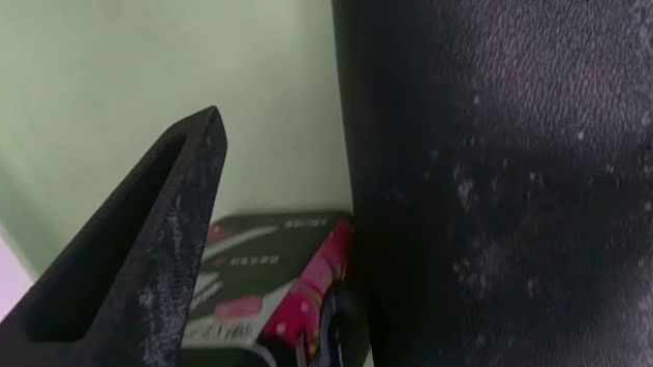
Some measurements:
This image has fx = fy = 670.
Please give distance of the black grained oblong case near (515, 199) from the point at (336, 323).
1: 4.6 cm 2: 7.8 cm 3: 13.1 cm
-> 1
Please identify which of the point at (408, 148) and the point at (266, 142) is nearest the camera.
1: the point at (266, 142) 2: the point at (408, 148)
-> 2
Identify the one closer to the camera: the point at (336, 323) or the point at (8, 289).
1: the point at (336, 323) 2: the point at (8, 289)
-> 1
Range to the black grained oblong case near (515, 199)?
1: 6.2 cm 2: 12.5 cm
-> 2
I need to know if the point at (484, 283) is closer than 6 cm to the camera.
1: No 2: Yes
-> 1
Which of the point at (588, 112) or the point at (149, 260) is the shorter distance from the camera?
1: the point at (588, 112) 2: the point at (149, 260)
-> 2
